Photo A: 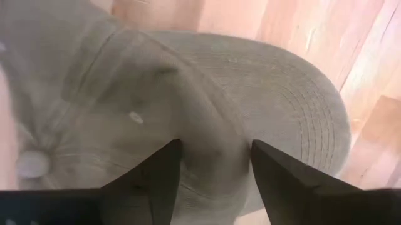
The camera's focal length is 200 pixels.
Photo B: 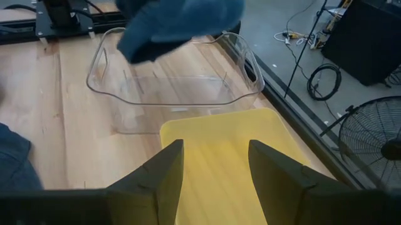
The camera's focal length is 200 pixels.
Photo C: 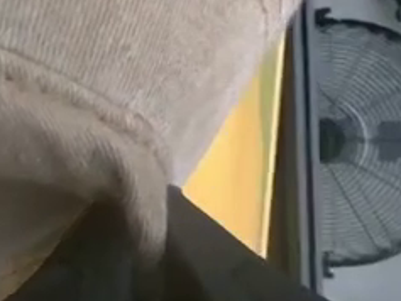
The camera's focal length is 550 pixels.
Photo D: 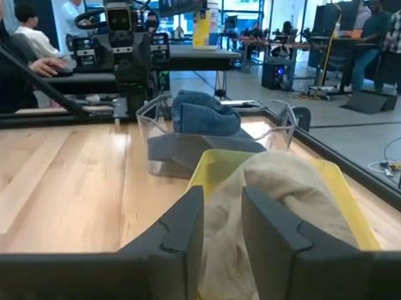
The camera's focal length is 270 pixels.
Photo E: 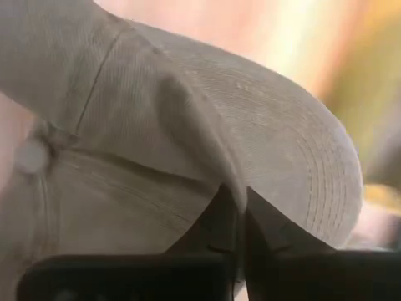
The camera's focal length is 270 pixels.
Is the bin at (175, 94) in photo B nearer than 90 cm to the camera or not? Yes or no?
Yes
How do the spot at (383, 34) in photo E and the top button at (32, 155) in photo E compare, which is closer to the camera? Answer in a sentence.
The nearer to the camera, of the spot at (383, 34) in photo E and the top button at (32, 155) in photo E, is the top button at (32, 155) in photo E.
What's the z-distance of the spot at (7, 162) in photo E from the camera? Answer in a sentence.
The photo places the spot at (7, 162) in photo E at a depth of 17 cm.
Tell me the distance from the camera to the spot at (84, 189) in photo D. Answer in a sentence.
The depth of the spot at (84, 189) in photo D is 43 cm.
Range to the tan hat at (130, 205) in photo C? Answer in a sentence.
The camera is separated from the tan hat at (130, 205) in photo C by 9 cm.
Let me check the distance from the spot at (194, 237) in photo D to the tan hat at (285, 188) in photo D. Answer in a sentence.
Measured in 3D, the distance from the spot at (194, 237) in photo D to the tan hat at (285, 188) in photo D is 20 cm.
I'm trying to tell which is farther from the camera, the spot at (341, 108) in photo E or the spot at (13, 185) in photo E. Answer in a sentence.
Depth comparison of the spot at (341, 108) in photo E and the spot at (13, 185) in photo E: the farther is the spot at (341, 108) in photo E.
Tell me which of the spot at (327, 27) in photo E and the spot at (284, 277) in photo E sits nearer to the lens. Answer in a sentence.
Looking at the spot at (327, 27) in photo E and the spot at (284, 277) in photo E, what sits nearer the lens is the spot at (284, 277) in photo E.
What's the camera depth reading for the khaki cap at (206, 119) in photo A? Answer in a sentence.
Seen from the camera, the khaki cap at (206, 119) in photo A lies at a depth of 12 cm.
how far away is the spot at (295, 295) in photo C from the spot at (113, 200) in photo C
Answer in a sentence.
Measured in 3D, the distance from the spot at (113, 200) in photo C to the spot at (295, 295) in photo C is 3 cm.
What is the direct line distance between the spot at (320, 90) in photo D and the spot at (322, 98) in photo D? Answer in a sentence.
From the spot at (320, 90) in photo D to the spot at (322, 98) in photo D it is 14 cm.
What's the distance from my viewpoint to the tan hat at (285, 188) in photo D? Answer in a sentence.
Along the camera's viewing axis, the tan hat at (285, 188) in photo D is 26 cm out.
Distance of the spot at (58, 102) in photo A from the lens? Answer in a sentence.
The photo places the spot at (58, 102) in photo A at a depth of 12 cm.
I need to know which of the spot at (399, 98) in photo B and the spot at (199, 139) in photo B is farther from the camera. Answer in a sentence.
Of the spot at (399, 98) in photo B and the spot at (199, 139) in photo B, the camera is farther from the spot at (399, 98) in photo B.
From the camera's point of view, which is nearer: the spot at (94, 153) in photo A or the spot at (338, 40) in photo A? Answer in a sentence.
Measured from the camera, the closer of the spot at (94, 153) in photo A and the spot at (338, 40) in photo A is the spot at (94, 153) in photo A.
